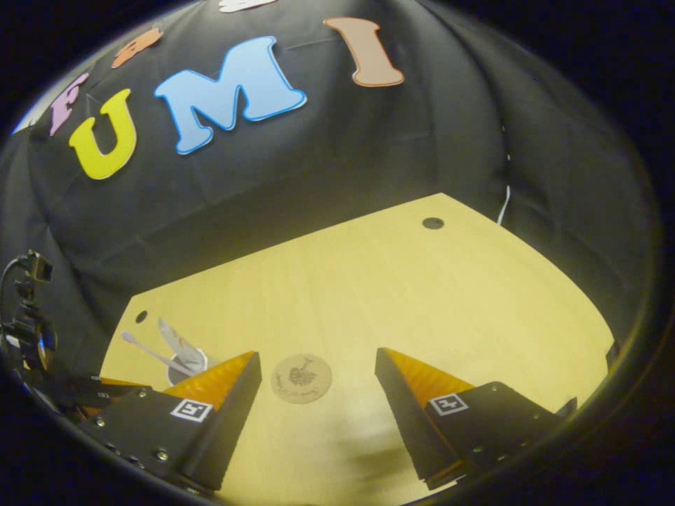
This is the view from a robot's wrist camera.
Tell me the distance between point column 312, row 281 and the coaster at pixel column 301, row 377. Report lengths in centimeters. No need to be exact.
21 cm
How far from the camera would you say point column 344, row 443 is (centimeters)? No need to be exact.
17 cm
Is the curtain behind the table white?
No, the curtain behind the table is black.
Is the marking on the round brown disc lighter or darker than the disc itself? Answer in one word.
Darker
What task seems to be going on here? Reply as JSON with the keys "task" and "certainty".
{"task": "moving the open gripper over a table, possibly to handle the cup or the round disc", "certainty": "low"}
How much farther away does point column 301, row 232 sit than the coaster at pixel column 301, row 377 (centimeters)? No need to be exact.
33 cm
